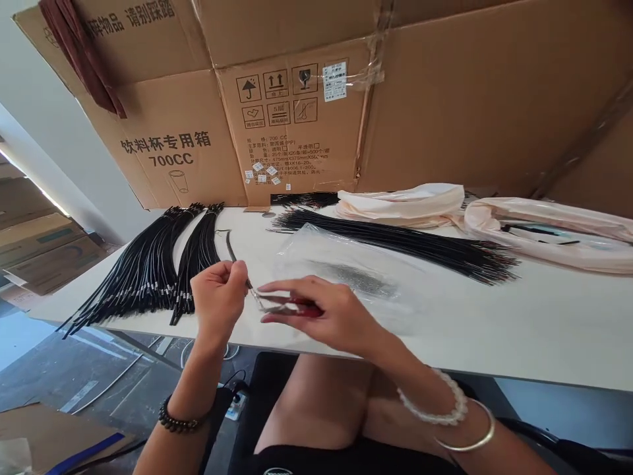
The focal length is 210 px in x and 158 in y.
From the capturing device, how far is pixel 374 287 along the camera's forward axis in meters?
0.42

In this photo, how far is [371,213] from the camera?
60.0 cm

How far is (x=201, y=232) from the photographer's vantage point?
557mm

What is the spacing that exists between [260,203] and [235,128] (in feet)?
1.04

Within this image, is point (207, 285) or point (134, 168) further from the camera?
point (134, 168)

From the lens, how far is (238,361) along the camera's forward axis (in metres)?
0.89

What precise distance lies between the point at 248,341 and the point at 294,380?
0.615ft

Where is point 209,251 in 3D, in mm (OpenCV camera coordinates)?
(-273, 46, 494)

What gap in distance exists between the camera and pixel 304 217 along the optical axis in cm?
65.0

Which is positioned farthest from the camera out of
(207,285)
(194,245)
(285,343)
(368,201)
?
(368,201)

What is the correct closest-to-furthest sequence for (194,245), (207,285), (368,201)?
(207,285) → (194,245) → (368,201)

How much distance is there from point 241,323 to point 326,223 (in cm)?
40.5

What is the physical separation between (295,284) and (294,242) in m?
0.23

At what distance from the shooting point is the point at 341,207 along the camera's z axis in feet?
2.24

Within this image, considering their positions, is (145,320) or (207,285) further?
(145,320)

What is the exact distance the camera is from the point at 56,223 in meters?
1.14

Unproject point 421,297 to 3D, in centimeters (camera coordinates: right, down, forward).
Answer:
(16.0, 12.5, 37.7)

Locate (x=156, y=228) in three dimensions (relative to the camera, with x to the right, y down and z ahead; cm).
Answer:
(-49.2, -4.0, 56.2)

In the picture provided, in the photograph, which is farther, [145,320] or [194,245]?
[194,245]

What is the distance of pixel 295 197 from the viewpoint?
0.82m

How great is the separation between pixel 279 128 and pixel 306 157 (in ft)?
0.42

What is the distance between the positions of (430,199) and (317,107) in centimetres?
41.5

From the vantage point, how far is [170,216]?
64.7 cm
